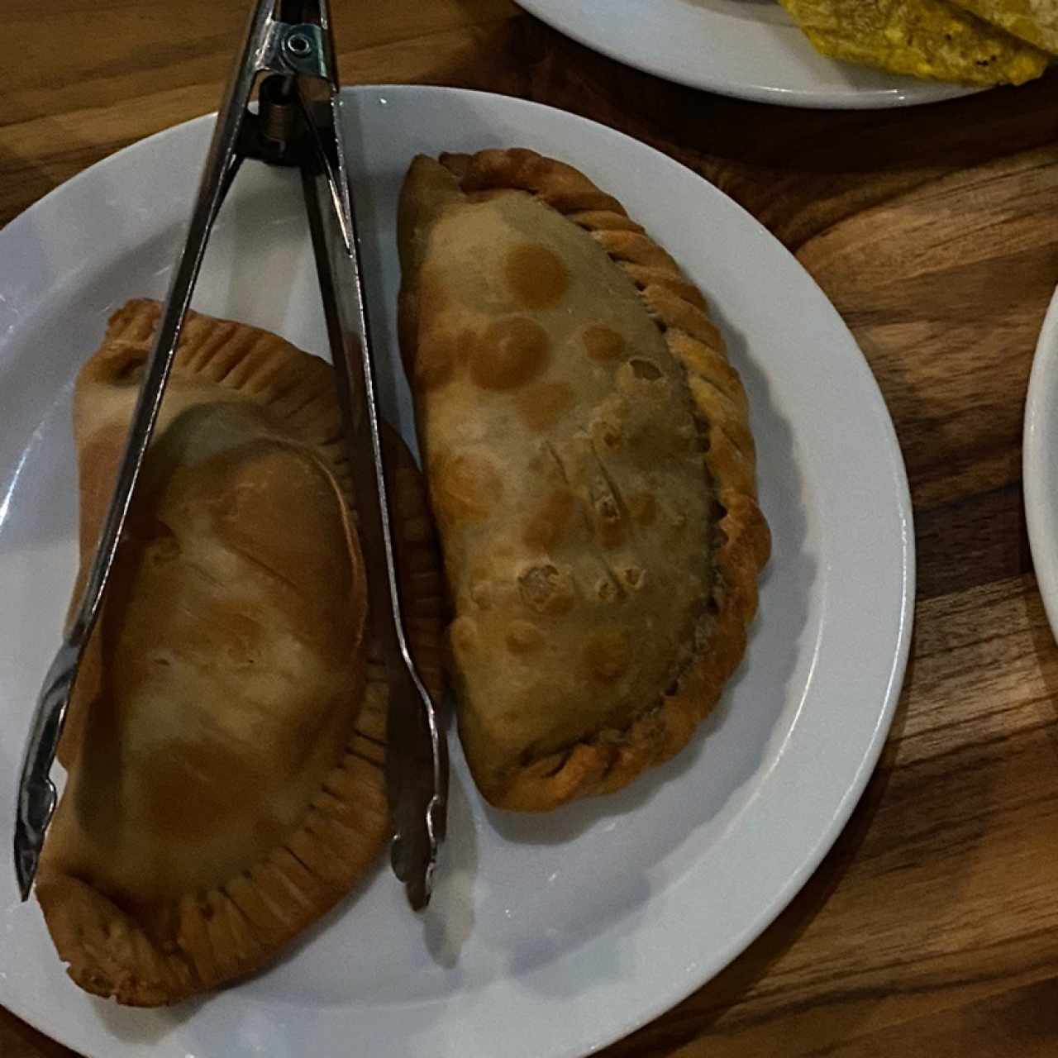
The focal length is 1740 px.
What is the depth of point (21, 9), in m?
0.452
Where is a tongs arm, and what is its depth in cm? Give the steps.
Pixel: (371, 498)
Endpoints: (333, 79), (429, 898)
Size in pixels = sqrt((429 - 333)**2 + (898 - 79)**2) = 825 px
Physical size ~ 18.3 cm
Depth = focal length * physical size / size in pixels = 1740 * 18.3 / 825 = 38.6 cm
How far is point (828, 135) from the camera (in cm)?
46.1
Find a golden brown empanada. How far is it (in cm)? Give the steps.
Pixel: (222, 671)
Endpoints: (185, 993), (254, 332)
Size in pixels = sqrt((254 - 185)**2 + (993 - 332)**2) = 665 px
Physical size ~ 14.6 cm
Depth = focal length * physical size / size in pixels = 1740 * 14.6 / 665 = 38.2 cm
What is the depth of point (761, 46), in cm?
44.7
